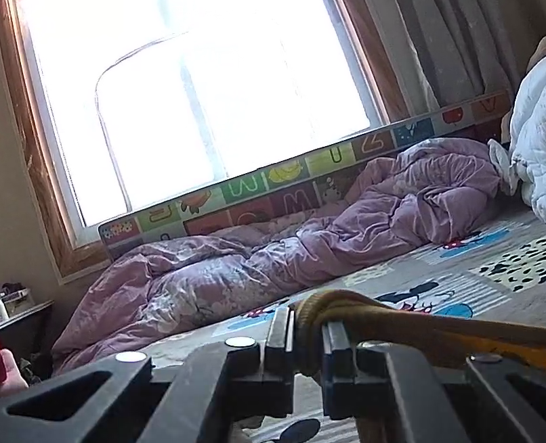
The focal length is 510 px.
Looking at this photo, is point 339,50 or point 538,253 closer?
point 538,253

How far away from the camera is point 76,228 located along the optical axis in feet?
6.710

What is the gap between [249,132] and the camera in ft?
6.664

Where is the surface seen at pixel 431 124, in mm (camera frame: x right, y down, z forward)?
(615, -380, 1882)

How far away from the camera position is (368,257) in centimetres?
153.9

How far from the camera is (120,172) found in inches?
80.16

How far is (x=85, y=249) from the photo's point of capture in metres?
1.997

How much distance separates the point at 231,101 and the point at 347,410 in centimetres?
200.9

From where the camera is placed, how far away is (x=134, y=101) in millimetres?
2032

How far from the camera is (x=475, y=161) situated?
156.1cm

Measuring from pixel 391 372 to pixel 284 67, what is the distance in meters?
2.041

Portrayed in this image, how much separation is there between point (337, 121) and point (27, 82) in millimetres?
1375

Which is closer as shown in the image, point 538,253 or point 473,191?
point 538,253

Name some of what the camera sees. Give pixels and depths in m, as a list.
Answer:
- cartoon-print sheet (539, 269): 0.858 m
- mustard-yellow garment (518, 343): 0.149 m
- rumpled purple quilt (276, 255): 1.635 m

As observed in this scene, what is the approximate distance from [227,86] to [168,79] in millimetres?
255

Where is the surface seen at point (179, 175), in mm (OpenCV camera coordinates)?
(-384, -186, 2040)

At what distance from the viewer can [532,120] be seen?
118.2 centimetres
